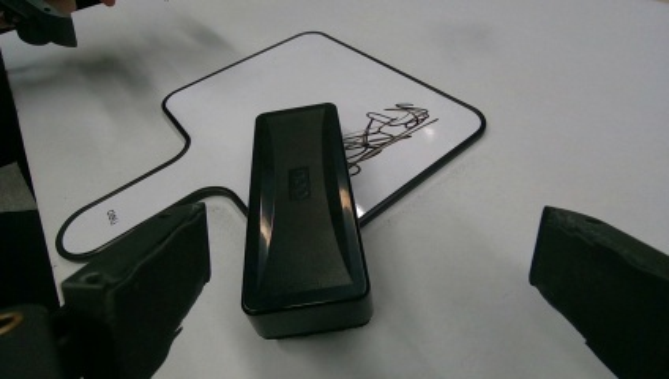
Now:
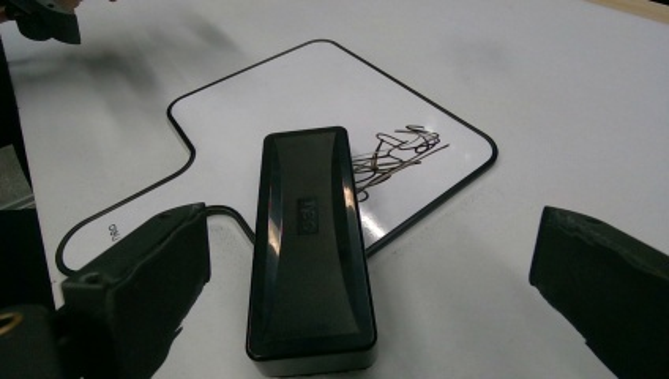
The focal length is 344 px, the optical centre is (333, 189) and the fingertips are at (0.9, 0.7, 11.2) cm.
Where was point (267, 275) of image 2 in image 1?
[261, 240]
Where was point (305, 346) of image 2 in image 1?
[299, 299]
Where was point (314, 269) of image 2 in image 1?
[307, 230]
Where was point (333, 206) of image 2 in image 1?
[324, 173]
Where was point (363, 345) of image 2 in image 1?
[357, 294]
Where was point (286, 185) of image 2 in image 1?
[278, 158]
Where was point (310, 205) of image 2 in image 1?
[302, 174]
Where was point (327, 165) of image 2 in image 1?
[317, 137]
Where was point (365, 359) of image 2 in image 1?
[360, 311]
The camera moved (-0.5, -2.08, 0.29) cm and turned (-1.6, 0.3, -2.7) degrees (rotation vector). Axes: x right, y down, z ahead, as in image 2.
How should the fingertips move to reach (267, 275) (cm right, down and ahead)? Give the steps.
In image 1: (261, 240)
Lens distortion: small
Without the rotation = (261, 240) rotated by (1.6, -0.3, 2.7) degrees = (257, 227)
Parallax in y = 227 - 275 = -48 px
Pixels from centre = 227 - 189 = 38 px
Depth = (focal length * move down - pixels from centre * move ahead) / parallax = (344 * (-2.08) - 38 * 0.29) / (-48) = (-715.52 - 11.02) / (-48) = -726.54 / (-48) = 15.1 cm
Right of the camera = (x - centre x) * depth / focal length = (267 - 333) * 15.1 / 344 = -2.9 cm
Down from the camera = (y - centre y) * depth / focal length = (275 - 189) * 15.1 / 344 = 3.8 cm
From the fingertips = (right, down, depth) - fingertips = (-2.9, 3.8, 15.1) - (0.9, 0.7, 11.2) = (-3.8, 3.1, 3.9) cm
If I closed now, would that point be between the fingertips? no
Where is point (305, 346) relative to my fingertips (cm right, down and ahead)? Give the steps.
In image 1: (299, 299)
Lens distortion: small
Without the rotation = (299, 299) rotated by (1.6, -0.3, 2.7) degrees = (293, 287)
Parallax in y = 287 - 346 = -59 px
Pixels from centre = 287 - 189 = 98 px
Depth = (focal length * move down - pixels from centre * move ahead) / parallax = (344 * (-2.08) - 98 * 0.29) / (-59) = (-715.52 - 28.42) / (-59) = -743.94 / (-59) = 12.6 cm
Right of the camera = (x - centre x) * depth / focal length = (305 - 333) * 12.6 / 344 = -1.0 cm
Down from the camera = (y - centre y) * depth / focal length = (346 - 189) * 12.6 / 344 = 5.8 cm
From the fingertips = (right, down, depth) - fingertips = (-1.0, 5.8, 12.6) - (0.9, 0.7, 11.2) = (-1.9, 5.1, 1.4) cm
If I closed now, would that point be between the fingertips? no
